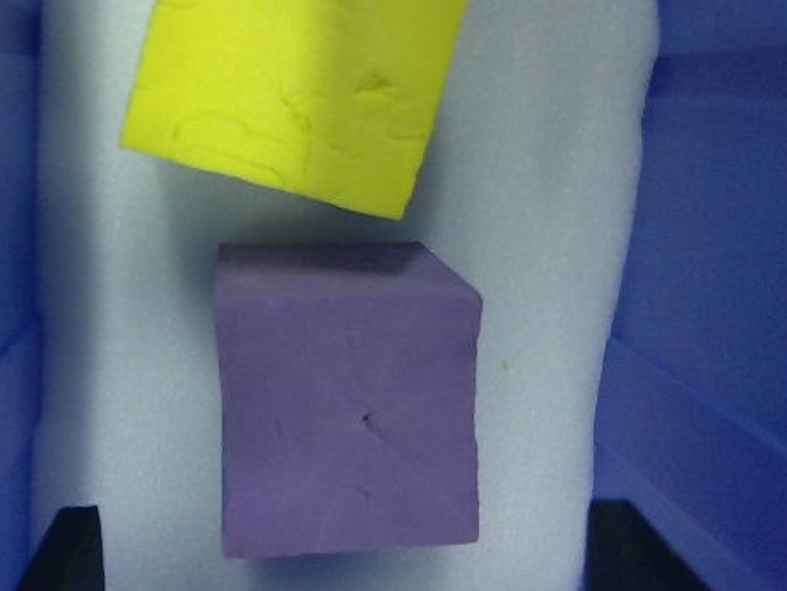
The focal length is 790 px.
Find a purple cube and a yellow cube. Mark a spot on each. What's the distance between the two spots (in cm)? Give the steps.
Purple cube: at (349, 399), depth ≈ 17.3 cm
Yellow cube: at (298, 38), depth ≈ 16.0 cm
Difference in the image plane ≈ 7.6 cm
Depth difference = 17.3 - 16.0 = 1.3 cm
Total distance = √(difference in the image plane² + depth difference²) = √(7.6² + 1.3²) = 7.7 cm
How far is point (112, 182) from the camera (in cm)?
22.1
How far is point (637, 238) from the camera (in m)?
0.230
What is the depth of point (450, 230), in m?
0.231
